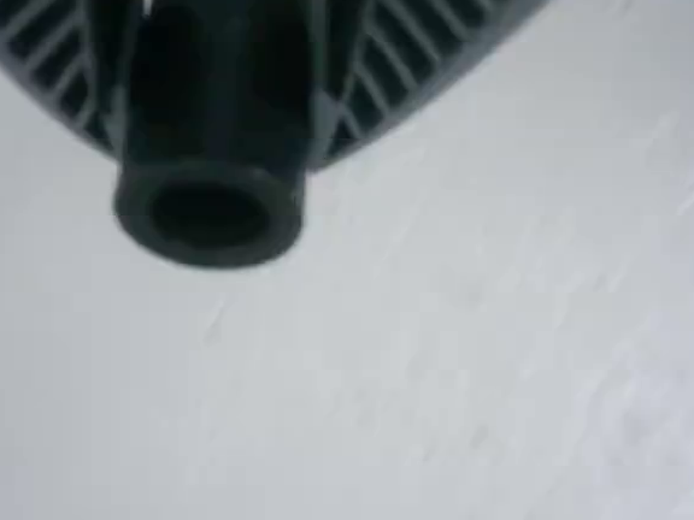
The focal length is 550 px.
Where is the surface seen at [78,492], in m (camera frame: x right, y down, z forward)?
(-0.130, 0.113, 0.267)

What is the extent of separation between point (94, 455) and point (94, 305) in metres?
0.077

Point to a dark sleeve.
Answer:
(212, 195)

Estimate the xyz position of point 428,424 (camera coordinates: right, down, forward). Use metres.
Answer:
(0.039, 0.080, 0.269)

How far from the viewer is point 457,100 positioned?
0.225 metres

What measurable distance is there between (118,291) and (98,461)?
88 millimetres

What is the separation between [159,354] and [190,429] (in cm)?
4.1

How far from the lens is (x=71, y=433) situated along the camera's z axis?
257 mm

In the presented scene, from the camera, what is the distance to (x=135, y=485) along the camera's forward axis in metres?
0.268

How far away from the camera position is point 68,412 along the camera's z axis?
254mm

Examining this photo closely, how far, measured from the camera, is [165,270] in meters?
0.237

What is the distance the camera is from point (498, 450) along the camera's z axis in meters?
0.275

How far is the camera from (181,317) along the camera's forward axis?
0.801 feet

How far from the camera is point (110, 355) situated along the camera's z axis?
247 mm

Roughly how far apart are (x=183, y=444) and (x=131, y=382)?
0.040 metres
